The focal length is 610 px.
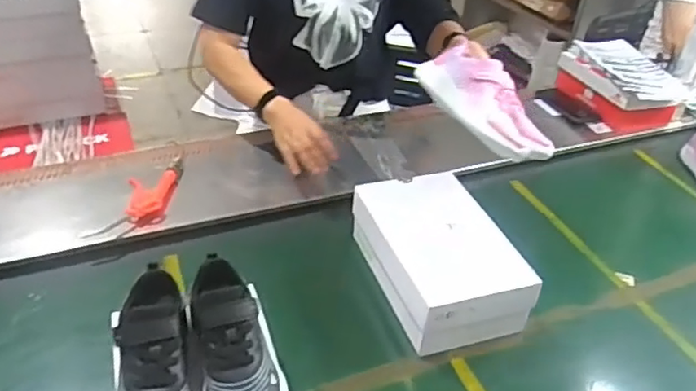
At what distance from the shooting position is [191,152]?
1.250 metres

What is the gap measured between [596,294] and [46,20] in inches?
55.28

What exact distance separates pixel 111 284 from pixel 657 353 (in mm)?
886

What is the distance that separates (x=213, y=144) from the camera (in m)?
1.295

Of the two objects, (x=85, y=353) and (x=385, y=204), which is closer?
(x=85, y=353)

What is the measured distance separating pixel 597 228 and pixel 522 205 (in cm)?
67.3

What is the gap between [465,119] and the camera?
966 mm

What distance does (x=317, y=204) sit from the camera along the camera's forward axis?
1.124 meters

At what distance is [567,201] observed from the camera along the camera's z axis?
190.0 centimetres

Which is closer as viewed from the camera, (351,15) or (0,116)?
(351,15)

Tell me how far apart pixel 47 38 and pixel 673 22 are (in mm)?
1700

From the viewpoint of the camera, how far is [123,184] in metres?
1.192

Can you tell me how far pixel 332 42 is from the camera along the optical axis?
1.292 metres

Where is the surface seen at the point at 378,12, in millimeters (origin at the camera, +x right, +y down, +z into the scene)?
(66, -395, 1313)

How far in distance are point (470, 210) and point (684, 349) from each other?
15.37 inches

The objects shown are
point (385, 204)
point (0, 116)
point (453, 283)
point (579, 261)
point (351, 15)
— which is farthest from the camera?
point (0, 116)

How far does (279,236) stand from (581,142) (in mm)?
864

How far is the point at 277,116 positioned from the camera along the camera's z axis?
118.7 centimetres

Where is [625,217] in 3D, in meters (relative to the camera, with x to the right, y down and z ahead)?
(0.785, 0.063, 1.719)

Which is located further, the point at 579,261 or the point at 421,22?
the point at 421,22

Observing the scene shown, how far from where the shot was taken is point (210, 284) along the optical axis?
0.746 m

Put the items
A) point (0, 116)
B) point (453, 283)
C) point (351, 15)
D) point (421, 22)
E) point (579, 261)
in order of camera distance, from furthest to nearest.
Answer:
point (0, 116) > point (421, 22) > point (351, 15) > point (579, 261) > point (453, 283)

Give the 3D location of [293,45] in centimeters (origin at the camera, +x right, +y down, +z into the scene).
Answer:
(-11.4, -31.7, 128.1)
